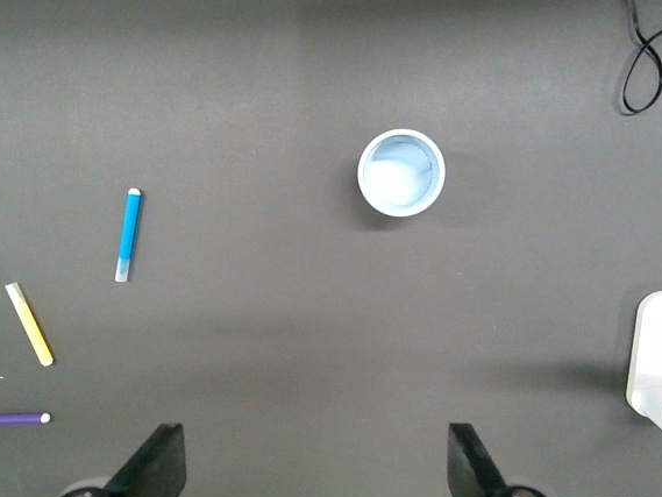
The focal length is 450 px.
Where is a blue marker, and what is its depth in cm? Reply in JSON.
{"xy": [133, 197], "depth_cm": 60.8}
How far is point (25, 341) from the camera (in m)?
0.69
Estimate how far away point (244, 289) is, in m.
0.63
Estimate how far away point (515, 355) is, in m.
0.61
